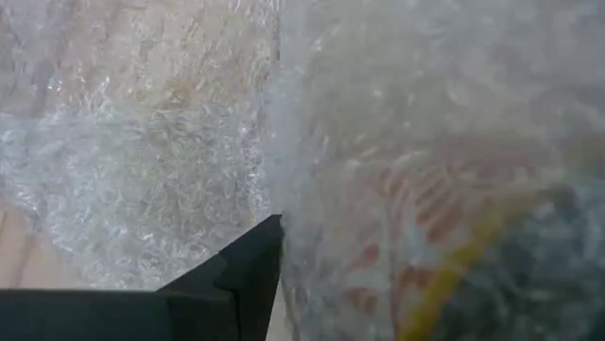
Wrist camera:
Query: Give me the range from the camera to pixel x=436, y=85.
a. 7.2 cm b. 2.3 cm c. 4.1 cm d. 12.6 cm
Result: d.
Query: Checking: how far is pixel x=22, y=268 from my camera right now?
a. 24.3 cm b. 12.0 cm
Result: b.
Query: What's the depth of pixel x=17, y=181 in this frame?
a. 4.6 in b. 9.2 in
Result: a.
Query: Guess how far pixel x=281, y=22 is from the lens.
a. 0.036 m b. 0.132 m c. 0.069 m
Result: b.
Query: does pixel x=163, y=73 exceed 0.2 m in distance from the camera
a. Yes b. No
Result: b.
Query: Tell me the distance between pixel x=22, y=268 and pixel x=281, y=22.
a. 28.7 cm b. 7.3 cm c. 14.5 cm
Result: c.
